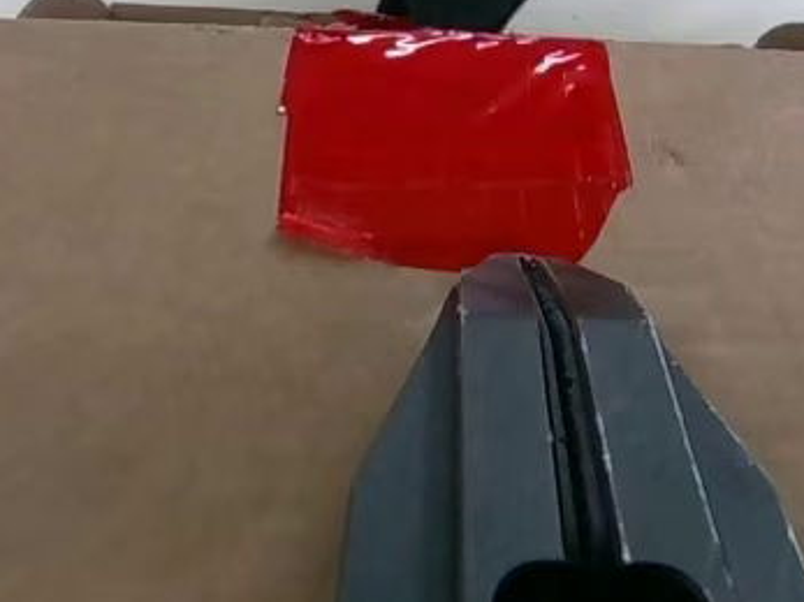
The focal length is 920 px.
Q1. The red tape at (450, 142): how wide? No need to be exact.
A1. The red tape at (450, 142) measures 5 centimeters across.

